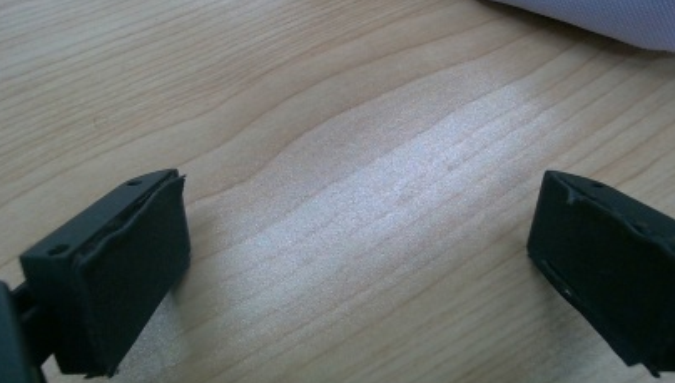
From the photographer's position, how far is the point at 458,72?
4.78 inches

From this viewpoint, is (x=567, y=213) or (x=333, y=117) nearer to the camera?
(x=567, y=213)

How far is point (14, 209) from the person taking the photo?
0.331 ft

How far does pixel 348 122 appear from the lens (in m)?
0.11

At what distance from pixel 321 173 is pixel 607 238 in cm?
6.9

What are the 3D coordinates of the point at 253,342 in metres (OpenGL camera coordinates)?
(-0.021, -0.037, -0.089)

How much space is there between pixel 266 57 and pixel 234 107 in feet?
0.07

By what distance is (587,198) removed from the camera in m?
0.07

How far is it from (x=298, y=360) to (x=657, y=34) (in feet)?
0.47

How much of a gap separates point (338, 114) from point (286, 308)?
0.06 meters

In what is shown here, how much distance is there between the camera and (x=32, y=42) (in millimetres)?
124

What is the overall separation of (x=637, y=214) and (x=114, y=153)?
0.429ft

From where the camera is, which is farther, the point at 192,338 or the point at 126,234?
the point at 192,338

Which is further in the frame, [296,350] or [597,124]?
[597,124]

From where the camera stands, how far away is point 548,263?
0.08m

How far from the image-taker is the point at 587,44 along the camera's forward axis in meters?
0.13

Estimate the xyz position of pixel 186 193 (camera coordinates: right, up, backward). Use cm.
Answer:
(-4.3, 0.0, -10.3)

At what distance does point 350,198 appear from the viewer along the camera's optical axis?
0.340 ft

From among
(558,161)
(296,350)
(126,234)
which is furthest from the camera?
(558,161)

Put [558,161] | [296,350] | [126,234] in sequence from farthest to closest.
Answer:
[558,161], [296,350], [126,234]

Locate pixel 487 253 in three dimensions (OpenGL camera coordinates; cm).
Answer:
(4.0, -1.7, -9.8)

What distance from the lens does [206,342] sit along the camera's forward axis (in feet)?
0.29
